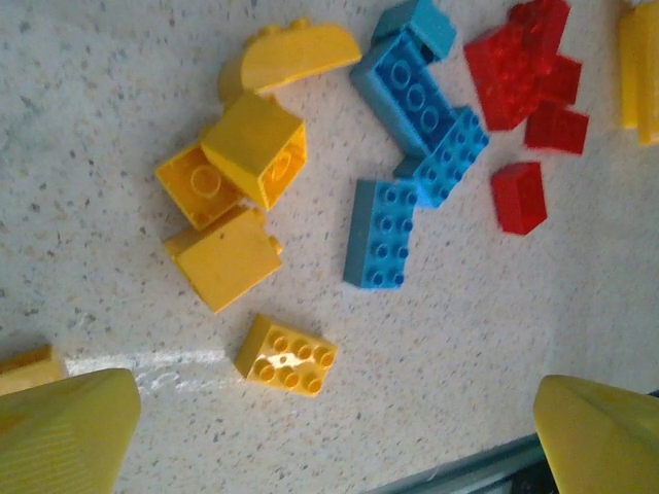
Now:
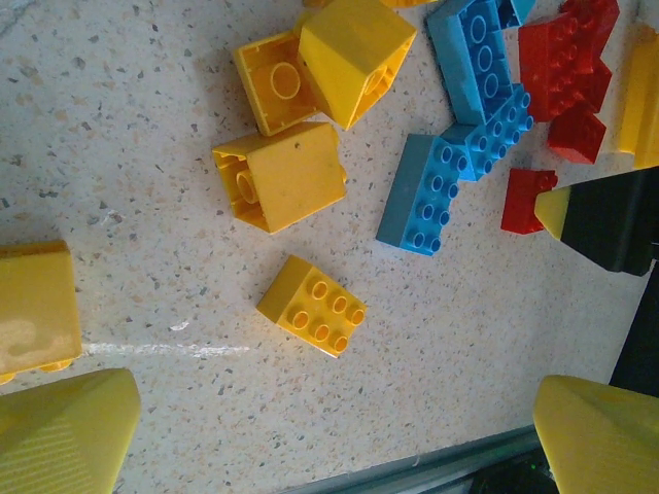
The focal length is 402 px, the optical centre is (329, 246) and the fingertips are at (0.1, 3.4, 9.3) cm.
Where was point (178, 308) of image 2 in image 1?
[160, 377]
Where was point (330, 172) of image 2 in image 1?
[260, 249]
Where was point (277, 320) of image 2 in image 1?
[247, 376]
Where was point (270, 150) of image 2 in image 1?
[197, 247]
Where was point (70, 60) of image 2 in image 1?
[27, 207]
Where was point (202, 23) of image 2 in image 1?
[131, 146]
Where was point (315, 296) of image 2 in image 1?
[278, 351]
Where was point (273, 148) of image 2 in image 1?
[200, 244]
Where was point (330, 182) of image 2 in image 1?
[262, 258]
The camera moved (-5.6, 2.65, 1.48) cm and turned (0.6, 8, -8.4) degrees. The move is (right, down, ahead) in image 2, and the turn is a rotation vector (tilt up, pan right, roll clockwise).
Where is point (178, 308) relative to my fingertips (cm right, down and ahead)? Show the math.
Match in image 1: (160, 377)
Lens distortion: small
Corrected for the turn = (160, 377) rotated by (-0.6, -8, 8.4) degrees = (69, 359)
Shift in x = 69 - 178 = -109 px
Pixels from centre = 69 - 329 = -260 px
Depth = (focal length × move right - pixels from centre × move ahead) / shift = (402 × (-5.6) - (-260) × 1.48) / (-109) = (-2251.2 - (-384.8)) / (-109) = -1866.4 / (-109) = 17.1 cm
Right of the camera = (x - centre x) × depth / focal length = (178 - 329) × 17.1 / 402 = -6.4 cm
Down from the camera = (y - centre y) × depth / focal length = (308 - 246) × 17.1 / 402 = 2.6 cm
Offset = (right, down, depth) - fingertips = (-6.4, 2.6, 17.1) - (0.1, 3.4, 9.3) = (-6.5, -0.8, 7.8) cm
Would closing now pinch that exact spot? no
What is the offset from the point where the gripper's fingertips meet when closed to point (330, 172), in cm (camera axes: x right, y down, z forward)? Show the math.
Match in image 1: (260, 249)
Lens distortion: small
Corrected for the turn = (260, 249) rotated by (-0.6, -8, 8.4) degrees = (201, 239)
Shift in x = 201 - 330 = -129 px
Pixels from centre = 201 - 329 = -128 px
Depth = (focal length × move right - pixels from centre × move ahead) / shift = (402 × (-5.6) - (-128) × 1.48) / (-129) = (-2251.2 - (-189.44)) / (-129) = -2061.76 / (-129) = 16.0 cm
Right of the camera = (x - centre x) × depth / focal length = (330 - 329) × 16.0 / 402 = 0.0 cm
Down from the camera = (y - centre y) × depth / focal length = (172 - 246) × 16.0 / 402 = -2.9 cm
Offset = (right, down, depth) - fingertips = (0.0, -2.9, 16.0) - (0.1, 3.4, 9.3) = (-0.1, -6.3, 6.7) cm
Would closing now pinch that exact spot? no
